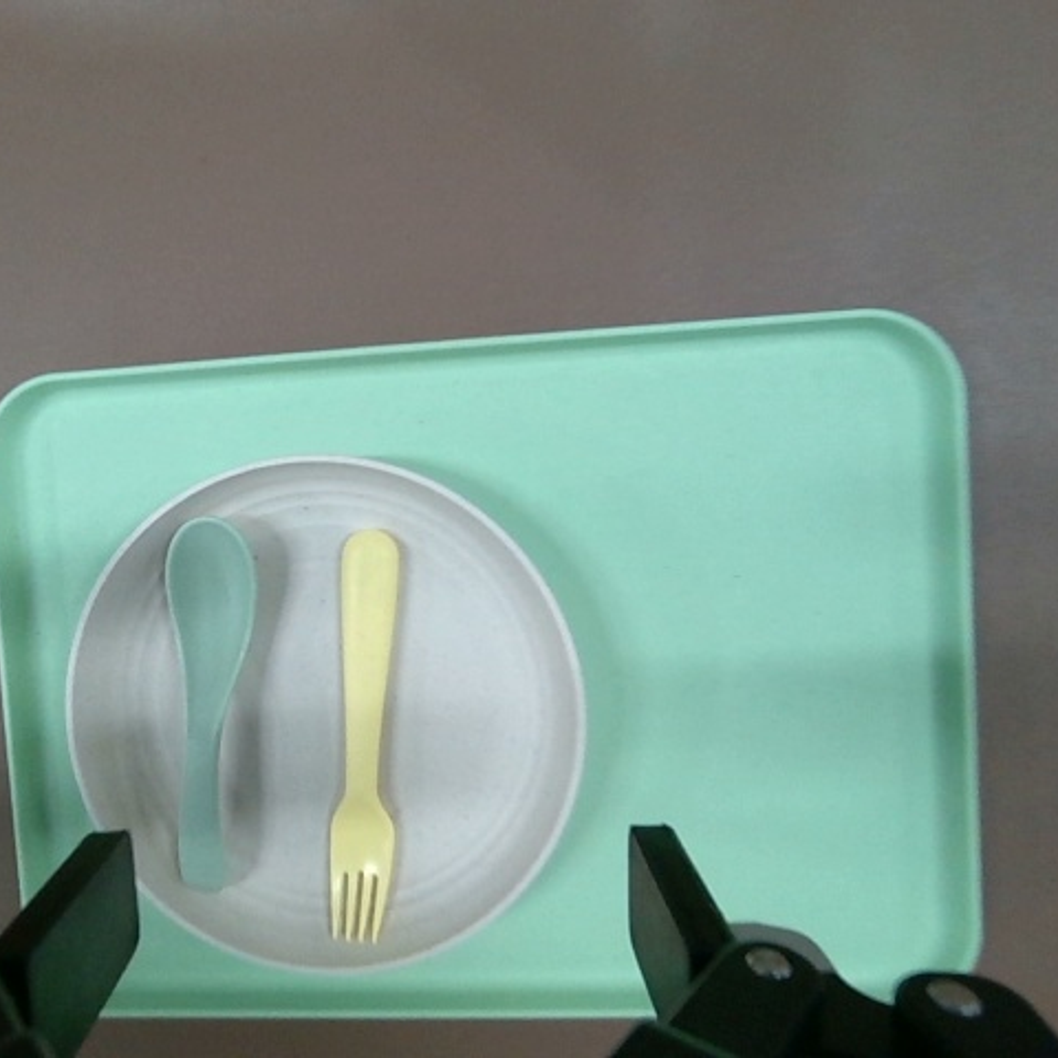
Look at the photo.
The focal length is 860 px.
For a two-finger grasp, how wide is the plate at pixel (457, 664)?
Roughly 0.199 m.
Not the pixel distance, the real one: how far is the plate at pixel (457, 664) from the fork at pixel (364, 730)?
Roughly 0.044 m.
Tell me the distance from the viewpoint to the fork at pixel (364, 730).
Roughly 0.332 m.
